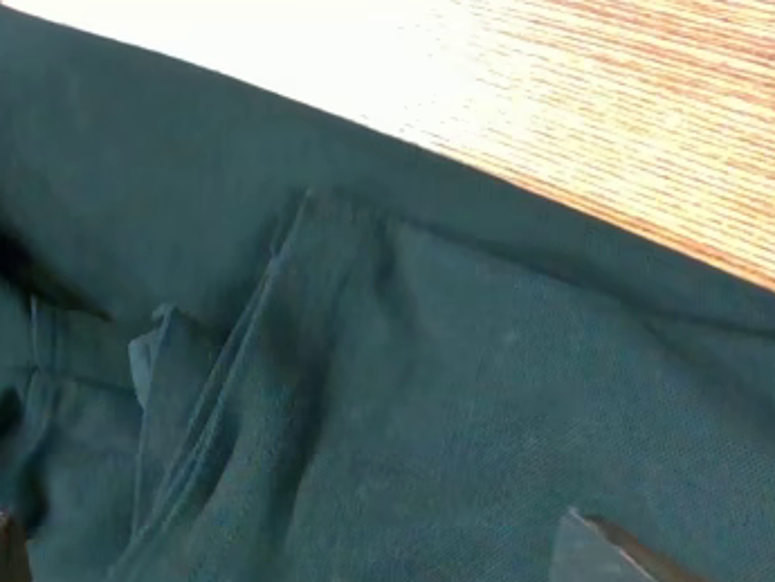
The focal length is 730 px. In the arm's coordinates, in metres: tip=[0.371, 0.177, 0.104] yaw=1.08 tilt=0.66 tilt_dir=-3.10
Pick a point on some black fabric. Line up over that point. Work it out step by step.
Black fabric: at (68, 291)
Going straight down, the gripper lands at: (440, 457)
Gap right in the picture ~ -0.128 m
Gap up in the picture ~ 0.051 m
Picture right, in the arm's axes = (cos(yaw), sin(yaw)) = (cos(1.08), sin(1.08)) = (0.471, 0.882)
Picture up, in the arm's axes = (-sin(yaw), cos(yaw)) = (-0.882, 0.471)
Move = gap right * picture right + gap up * picture up = -0.128 * (0.471, 0.882) + 0.051 * (-0.882, 0.471) = (-0.105, -0.089) m
Goal = tip + move = (0.371, 0.177) + (-0.105, -0.089) = (0.266, 0.088) m
Length of the move = sqrt((-0.105)**2 + (-0.089)**2) = 0.138 m
Lined up before moving (within 0.02 m)? 0.138 >= 0.02, so no
